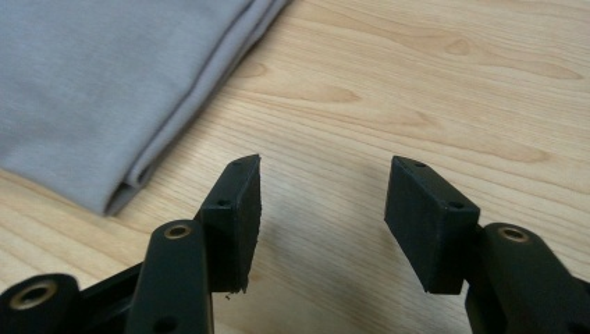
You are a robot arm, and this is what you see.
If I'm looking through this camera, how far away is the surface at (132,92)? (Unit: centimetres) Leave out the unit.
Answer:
15.3
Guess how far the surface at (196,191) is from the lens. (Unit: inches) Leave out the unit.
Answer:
4.9
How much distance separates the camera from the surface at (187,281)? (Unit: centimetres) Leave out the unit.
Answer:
5.3
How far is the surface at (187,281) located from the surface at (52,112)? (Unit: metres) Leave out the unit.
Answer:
0.146
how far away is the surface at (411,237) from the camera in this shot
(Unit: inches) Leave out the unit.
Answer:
3.1
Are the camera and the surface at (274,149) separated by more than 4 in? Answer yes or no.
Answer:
yes
